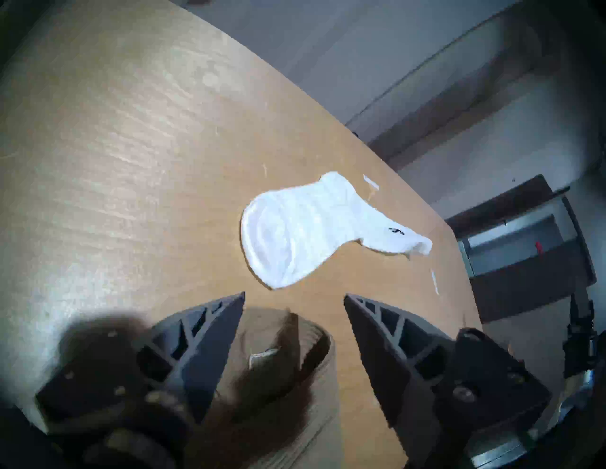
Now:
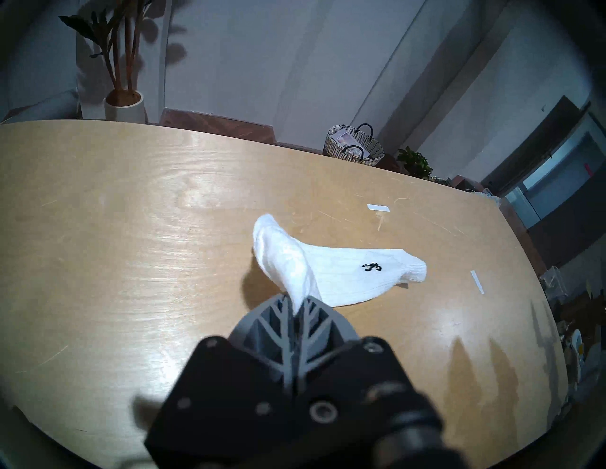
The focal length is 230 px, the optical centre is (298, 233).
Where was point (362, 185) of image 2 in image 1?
[361, 158]
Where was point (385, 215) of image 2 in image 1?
[375, 191]
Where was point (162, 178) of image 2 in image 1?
[187, 51]
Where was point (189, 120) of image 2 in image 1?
hidden
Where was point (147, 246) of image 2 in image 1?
[152, 95]
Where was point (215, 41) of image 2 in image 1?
[244, 0]
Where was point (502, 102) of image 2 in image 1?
[478, 160]
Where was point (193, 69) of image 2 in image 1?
[211, 17]
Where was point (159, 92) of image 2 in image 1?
hidden
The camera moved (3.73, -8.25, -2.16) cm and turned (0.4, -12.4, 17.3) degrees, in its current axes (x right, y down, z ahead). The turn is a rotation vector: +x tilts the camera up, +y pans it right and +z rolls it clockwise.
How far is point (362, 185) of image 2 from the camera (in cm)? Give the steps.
Match in image 1: (361, 158)
Lens distortion: small
Without the rotation = (361, 158) rotated by (-0.4, 12.4, -17.3) degrees = (390, 130)
Disparity in y = 130 - 185 = -55 px
Pixels from centre = 130 - 233 = -103 px
Depth = (focal length · move down - pixels from centre · move ahead) / disparity = (230 · (-8.25) - (-103) · (-2.16)) / (-55) = (-1897.5 - 222.48) / (-55) = -2119.98 / (-55) = 38.5 cm
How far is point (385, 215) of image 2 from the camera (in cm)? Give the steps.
Match in image 1: (375, 191)
Lens distortion: small
Without the rotation = (375, 191) rotated by (-0.4, 12.4, -17.3) degrees = (417, 158)
Disparity in y = 158 - 215 = -57 px
Pixels from centre = 158 - 233 = -75 px
Depth = (focal length · move down - pixels from centre · move ahead) / disparity = (230 · (-8.25) - (-75) · (-2.16)) / (-57) = (-1897.5 - 162) / (-57) = -2059.5 / (-57) = 36.1 cm
